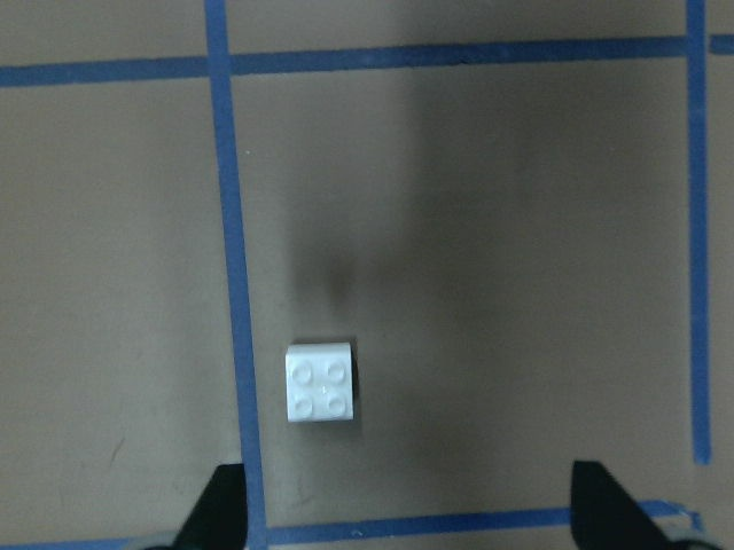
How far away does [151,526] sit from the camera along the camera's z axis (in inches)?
11.14

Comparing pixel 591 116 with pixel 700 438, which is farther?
pixel 700 438

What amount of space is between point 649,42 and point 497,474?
234 mm

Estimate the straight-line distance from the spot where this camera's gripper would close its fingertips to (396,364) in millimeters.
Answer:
118

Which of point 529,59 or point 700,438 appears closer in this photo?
point 529,59

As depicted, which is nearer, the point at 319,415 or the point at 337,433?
the point at 319,415

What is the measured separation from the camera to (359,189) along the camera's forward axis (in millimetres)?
268

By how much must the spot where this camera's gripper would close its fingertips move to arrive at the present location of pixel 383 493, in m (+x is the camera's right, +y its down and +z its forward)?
(-0.005, 0.059, 0.125)

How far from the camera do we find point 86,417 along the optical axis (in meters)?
0.276

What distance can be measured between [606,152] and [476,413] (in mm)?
149

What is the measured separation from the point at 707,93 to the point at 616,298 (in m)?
0.112

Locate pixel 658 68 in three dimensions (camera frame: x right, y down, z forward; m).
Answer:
(0.144, -0.104, 0.264)

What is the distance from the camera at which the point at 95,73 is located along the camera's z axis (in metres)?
0.257

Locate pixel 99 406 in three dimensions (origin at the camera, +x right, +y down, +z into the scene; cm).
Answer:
(-14.0, 6.7, 27.5)

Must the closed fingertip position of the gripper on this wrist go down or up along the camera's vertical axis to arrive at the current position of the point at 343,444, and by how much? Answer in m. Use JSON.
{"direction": "down", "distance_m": 0.031}

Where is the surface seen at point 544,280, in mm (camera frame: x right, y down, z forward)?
(90, 2, 275)

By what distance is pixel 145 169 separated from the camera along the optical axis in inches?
10.38

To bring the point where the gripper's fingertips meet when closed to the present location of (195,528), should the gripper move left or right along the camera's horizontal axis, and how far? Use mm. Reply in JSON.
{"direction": "left", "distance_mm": 49}

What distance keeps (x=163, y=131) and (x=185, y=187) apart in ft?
0.095

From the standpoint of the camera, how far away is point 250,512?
284 millimetres

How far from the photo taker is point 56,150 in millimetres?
261

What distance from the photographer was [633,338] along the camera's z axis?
0.918ft

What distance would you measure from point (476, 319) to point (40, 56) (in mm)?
250

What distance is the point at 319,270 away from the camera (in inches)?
10.70

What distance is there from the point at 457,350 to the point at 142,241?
0.557 ft
